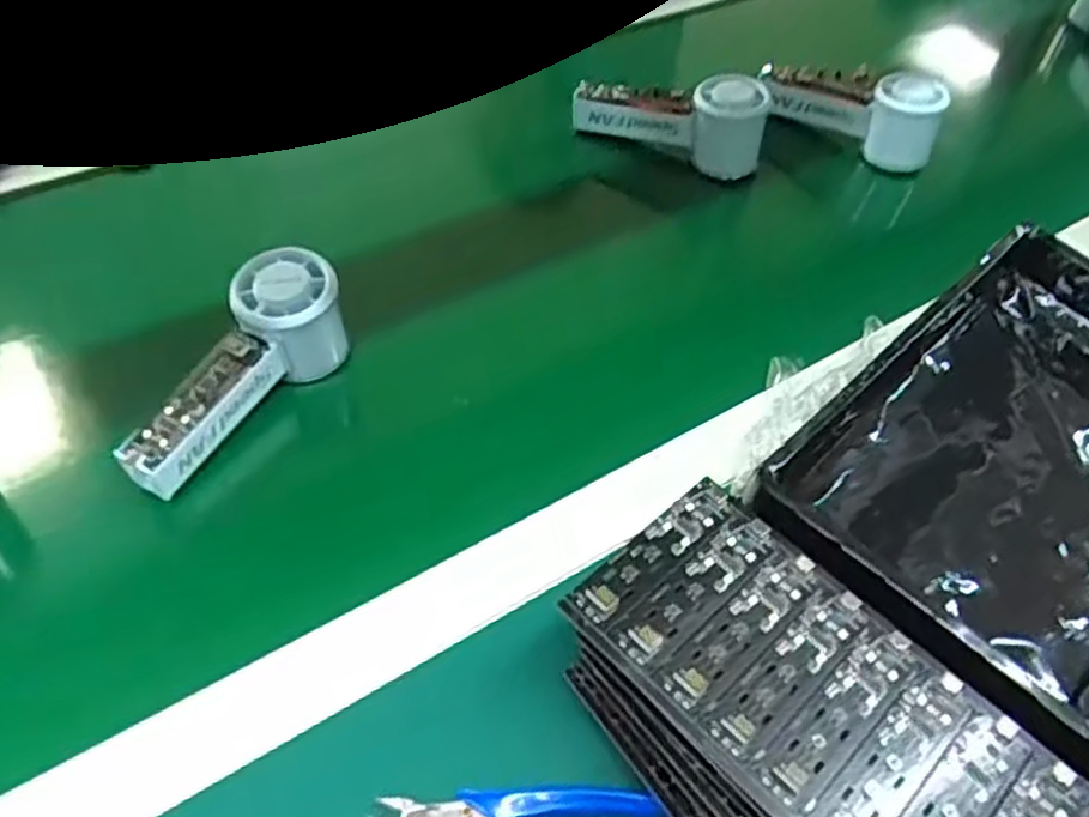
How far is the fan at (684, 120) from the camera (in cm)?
70.6
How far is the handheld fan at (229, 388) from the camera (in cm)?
48.3
